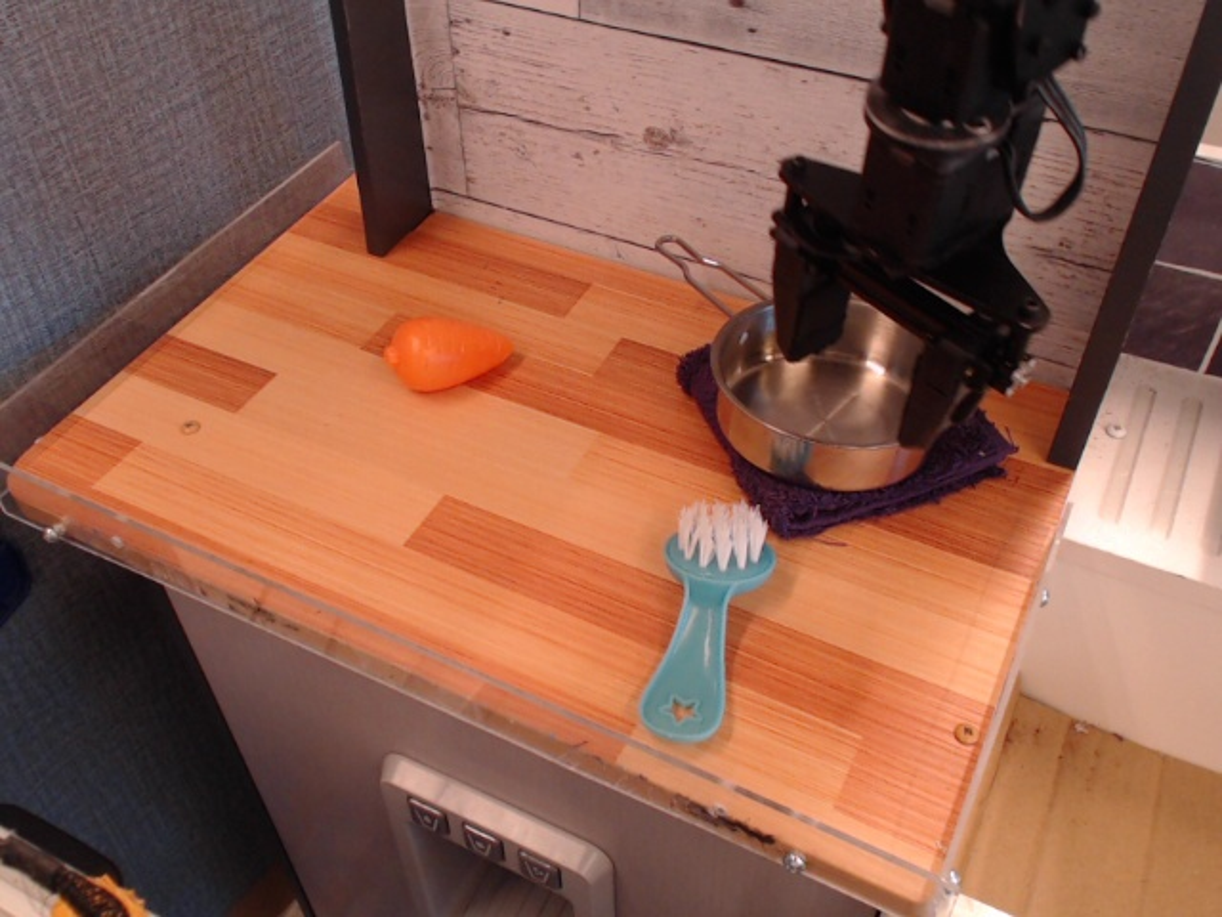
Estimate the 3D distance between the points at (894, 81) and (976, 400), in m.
0.11
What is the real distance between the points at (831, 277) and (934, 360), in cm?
6.0
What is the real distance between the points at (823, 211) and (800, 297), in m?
0.03
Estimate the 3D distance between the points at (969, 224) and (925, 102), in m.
0.05
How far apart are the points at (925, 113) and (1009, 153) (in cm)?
3.9
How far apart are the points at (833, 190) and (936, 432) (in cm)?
8.5
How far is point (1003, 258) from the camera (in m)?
0.35
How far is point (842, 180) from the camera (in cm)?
37.7
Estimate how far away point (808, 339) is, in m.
0.41
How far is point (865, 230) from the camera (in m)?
0.35
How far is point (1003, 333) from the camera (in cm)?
34.8
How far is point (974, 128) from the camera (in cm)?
31.5
